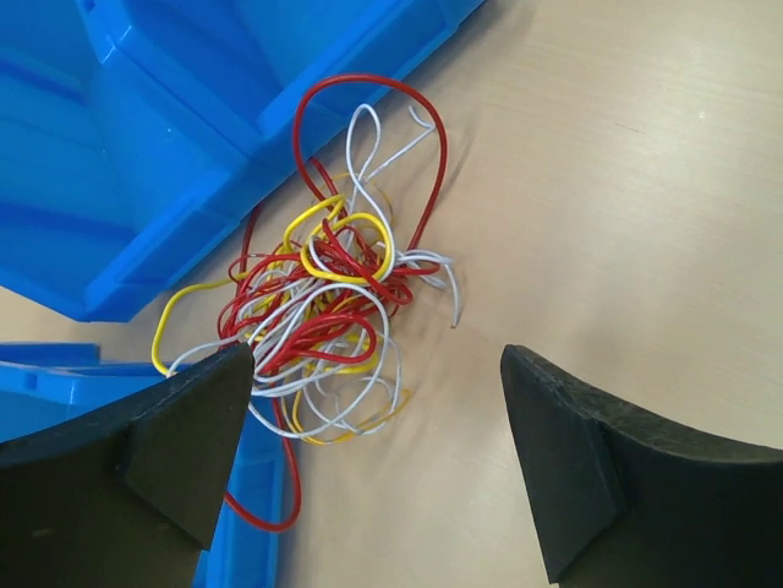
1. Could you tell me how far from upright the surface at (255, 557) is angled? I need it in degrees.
about 2°
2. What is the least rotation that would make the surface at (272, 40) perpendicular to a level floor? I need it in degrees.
about 83°
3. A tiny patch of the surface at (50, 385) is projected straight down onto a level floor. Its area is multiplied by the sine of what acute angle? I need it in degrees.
about 88°
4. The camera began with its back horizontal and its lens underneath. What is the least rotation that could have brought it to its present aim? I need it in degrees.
about 27°
